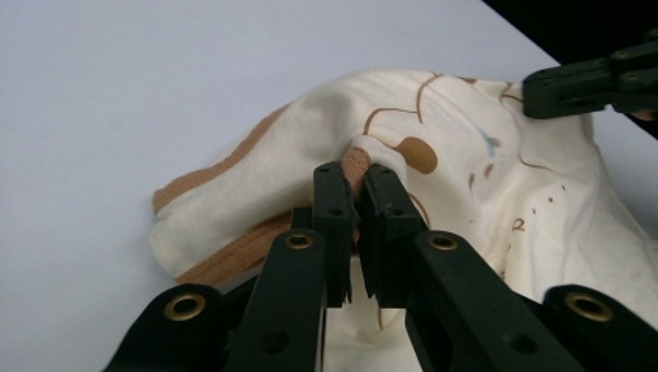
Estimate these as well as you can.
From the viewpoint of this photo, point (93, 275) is 13 cm away.
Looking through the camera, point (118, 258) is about 14 cm away.
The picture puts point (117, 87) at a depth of 18 cm.
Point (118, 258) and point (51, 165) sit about 6 cm from each other.
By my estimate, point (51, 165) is 15 cm from the camera.
